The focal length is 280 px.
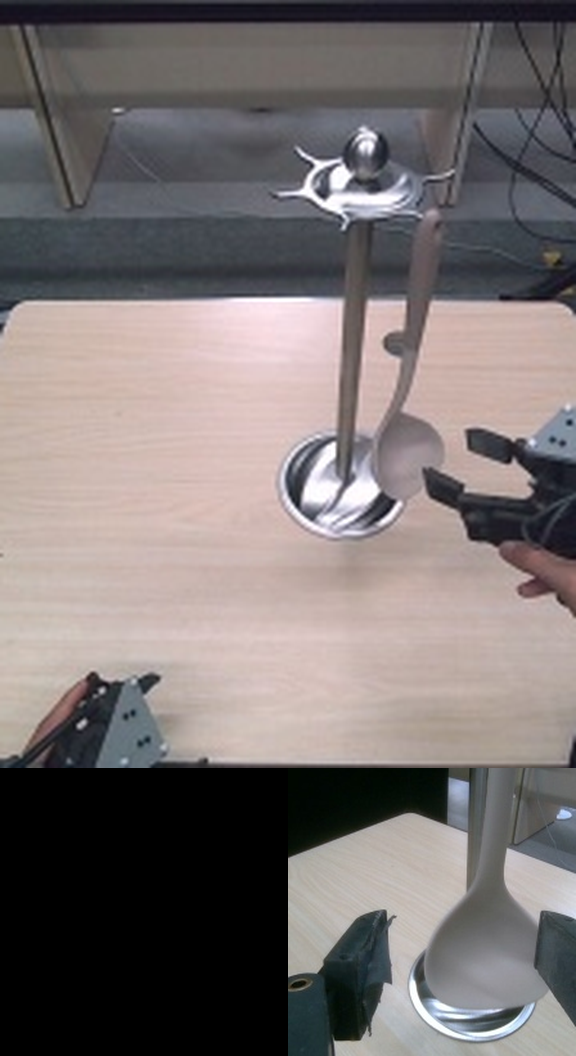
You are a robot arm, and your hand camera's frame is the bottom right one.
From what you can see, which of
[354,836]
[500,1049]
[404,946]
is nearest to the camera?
[500,1049]

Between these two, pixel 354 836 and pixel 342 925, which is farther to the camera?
pixel 354 836

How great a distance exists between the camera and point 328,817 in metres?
1.050

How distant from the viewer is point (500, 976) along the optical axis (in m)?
0.187

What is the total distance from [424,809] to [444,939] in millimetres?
1347

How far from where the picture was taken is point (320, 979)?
0.067m

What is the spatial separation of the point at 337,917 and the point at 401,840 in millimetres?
255

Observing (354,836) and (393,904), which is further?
(354,836)

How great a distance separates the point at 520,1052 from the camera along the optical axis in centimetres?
26.2

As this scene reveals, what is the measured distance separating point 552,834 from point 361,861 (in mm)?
1898

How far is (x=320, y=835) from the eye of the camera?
1057 mm

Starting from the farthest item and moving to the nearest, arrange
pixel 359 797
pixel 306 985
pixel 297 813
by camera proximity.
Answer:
pixel 359 797, pixel 297 813, pixel 306 985

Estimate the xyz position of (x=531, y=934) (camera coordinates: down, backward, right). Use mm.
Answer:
(15, -183, 66)

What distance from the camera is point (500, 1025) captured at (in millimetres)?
280

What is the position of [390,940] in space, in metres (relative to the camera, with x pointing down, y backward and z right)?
(0.039, -0.377, -0.056)

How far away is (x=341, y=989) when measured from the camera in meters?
0.071

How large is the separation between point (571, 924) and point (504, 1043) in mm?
221

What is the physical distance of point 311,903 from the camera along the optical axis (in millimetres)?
445

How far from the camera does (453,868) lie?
1.663 ft

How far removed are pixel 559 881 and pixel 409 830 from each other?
34.2 cm

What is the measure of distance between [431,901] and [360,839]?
0.886ft

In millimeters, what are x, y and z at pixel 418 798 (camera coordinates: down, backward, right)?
(-553, -1353, -65)

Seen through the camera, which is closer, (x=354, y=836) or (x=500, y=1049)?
(x=500, y=1049)
